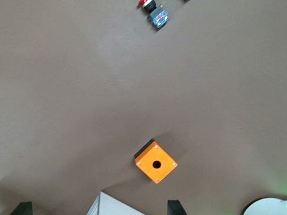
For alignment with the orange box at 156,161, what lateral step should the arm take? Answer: To be in line with the orange box at 156,161, the fingertips should slide 11.7 centimetres to the right.
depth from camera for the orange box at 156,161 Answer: Looking through the camera, the orange box at 156,161 is about 57.5 centimetres away.
